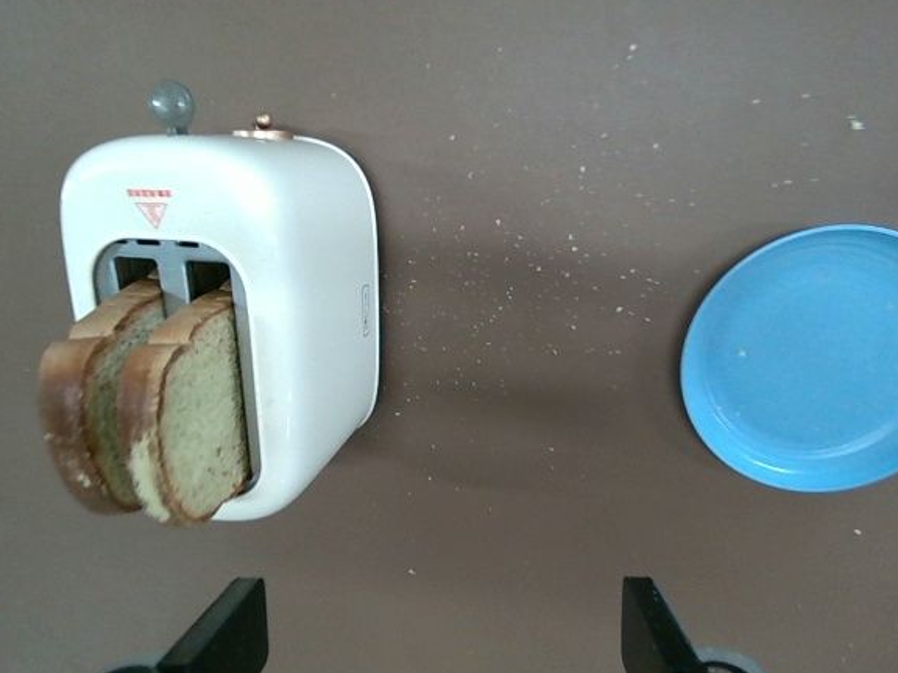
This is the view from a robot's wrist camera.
Turning the image 90 degrees counterclockwise, in which half would the blue plate at 830,363 land, bottom or top? Format: JSON
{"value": "top"}
Assuming x increases rightward, does the blue plate at 830,363 have a larger x-coordinate than the image's centre pixel? Format: JSON
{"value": "yes"}
